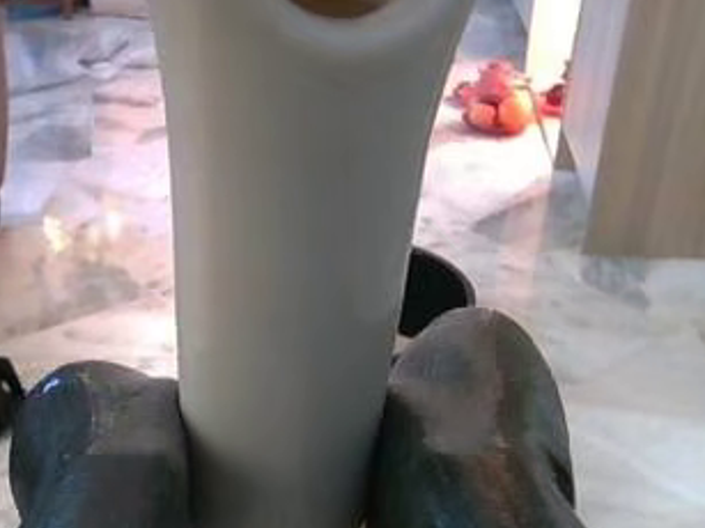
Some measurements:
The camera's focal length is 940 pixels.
Compute the depth of the surface at 260,350 in camera coordinates. Use centimeters.
8 cm.
between the surface at 416,102 and the surface at 552,386 which is further from camera
The surface at 552,386.
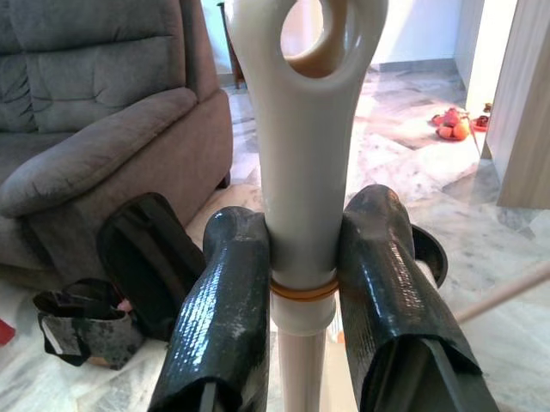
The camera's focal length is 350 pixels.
Compute the depth of the surface at 293,272 in camera coordinates. Use centimeters.
9 cm.
between the surface at 473,179 and the surface at 532,304 which is further from camera
The surface at 473,179.
